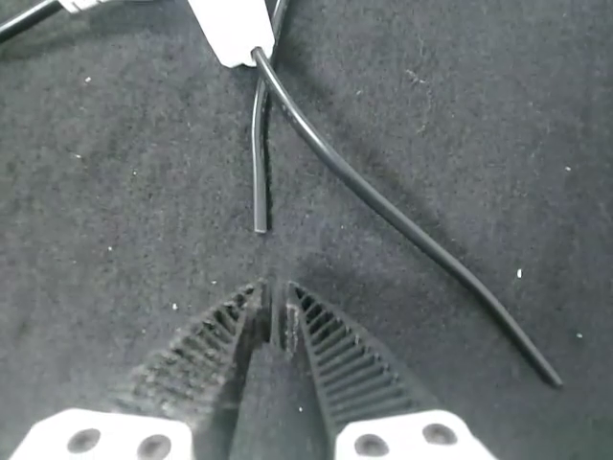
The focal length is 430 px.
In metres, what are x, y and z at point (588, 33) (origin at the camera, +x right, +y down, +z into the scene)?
(0.094, -0.062, 0.142)

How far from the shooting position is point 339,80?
0.143 meters

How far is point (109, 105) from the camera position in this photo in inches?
5.71

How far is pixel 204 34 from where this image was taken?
5.72 inches

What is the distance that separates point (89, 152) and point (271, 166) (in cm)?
6.0

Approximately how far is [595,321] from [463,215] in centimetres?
5.2

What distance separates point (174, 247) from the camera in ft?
0.465

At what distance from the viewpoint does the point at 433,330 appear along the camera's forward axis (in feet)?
0.455

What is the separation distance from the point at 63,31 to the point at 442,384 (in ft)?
0.556

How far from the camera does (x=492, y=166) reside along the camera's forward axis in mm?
140

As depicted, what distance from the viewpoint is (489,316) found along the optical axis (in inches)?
5.45

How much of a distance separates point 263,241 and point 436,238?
0.055m

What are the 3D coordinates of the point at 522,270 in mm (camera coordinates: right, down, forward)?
(70, 15, 139)

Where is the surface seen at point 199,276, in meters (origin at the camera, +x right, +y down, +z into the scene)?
(-0.033, 0.017, 0.141)

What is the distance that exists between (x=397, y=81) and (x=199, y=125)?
6.7 centimetres

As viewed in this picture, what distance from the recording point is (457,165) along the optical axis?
0.141 meters

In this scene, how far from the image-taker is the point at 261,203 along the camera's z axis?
0.459ft
